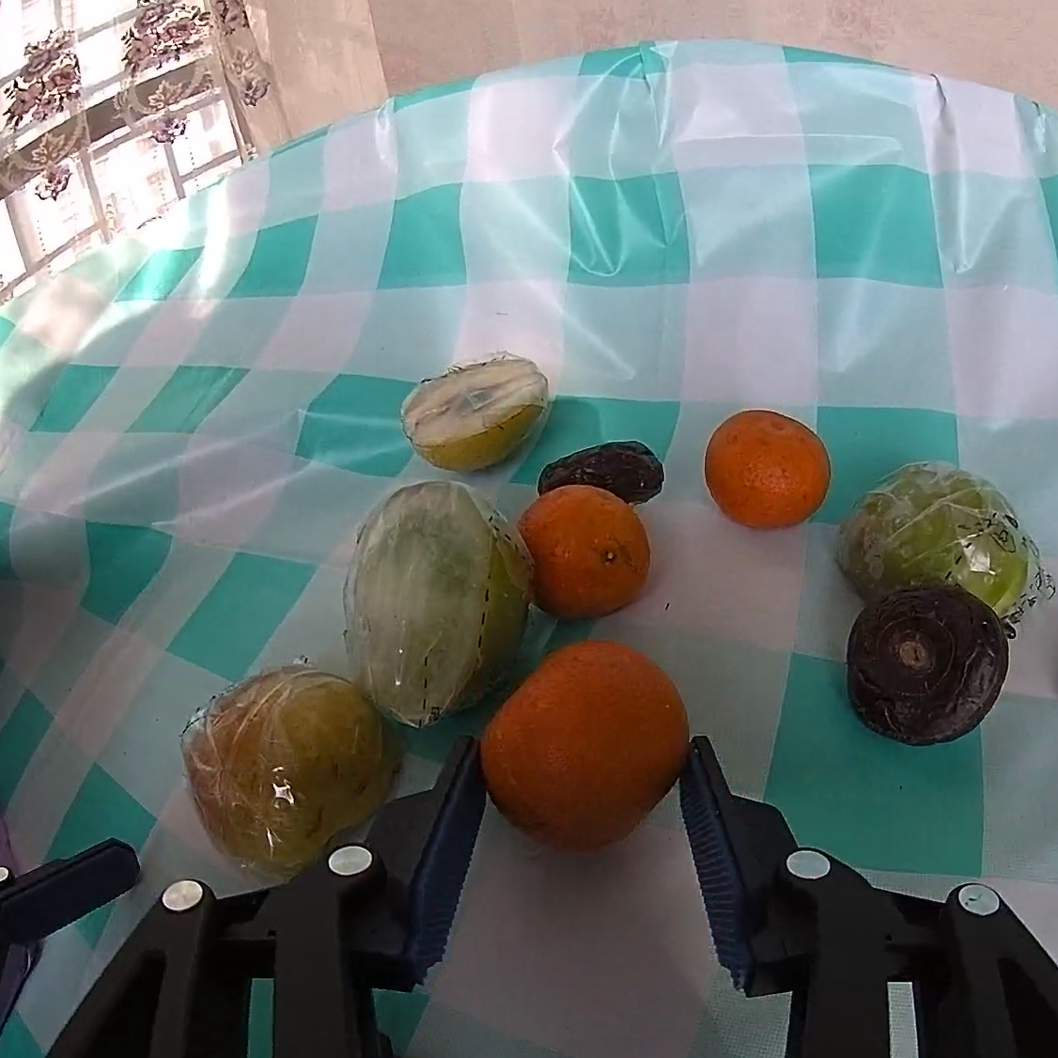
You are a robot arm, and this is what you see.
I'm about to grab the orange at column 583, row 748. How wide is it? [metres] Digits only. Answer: 0.042
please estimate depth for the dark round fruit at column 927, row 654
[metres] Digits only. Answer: 0.121
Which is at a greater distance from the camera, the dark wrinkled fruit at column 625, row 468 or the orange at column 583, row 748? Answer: dark wrinkled fruit
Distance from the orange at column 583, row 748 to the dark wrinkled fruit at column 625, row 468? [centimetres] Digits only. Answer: 10.5
